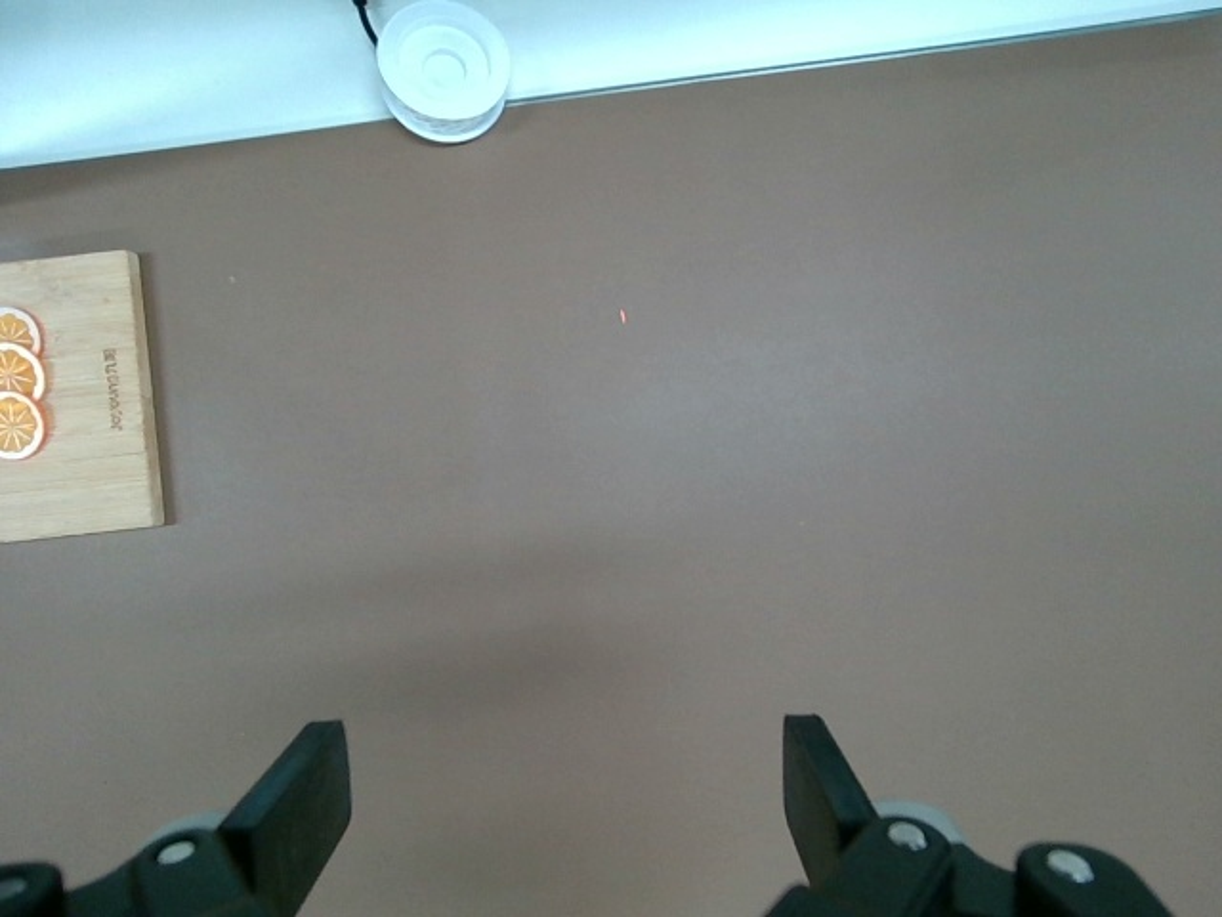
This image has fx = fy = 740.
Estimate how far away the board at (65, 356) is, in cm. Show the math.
Real size ≈ 23.7 cm
Opposite edges: (56, 258), (83, 534)
Size in the image = sqrt((83 - 56)^2 + (534 - 258)^2) = 277 px
Depth = focal length * real size / size in the image = 740 * 23.7 / 277 = 63.3 cm
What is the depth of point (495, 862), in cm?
62.6
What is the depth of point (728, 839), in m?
0.621
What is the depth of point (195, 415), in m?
0.639
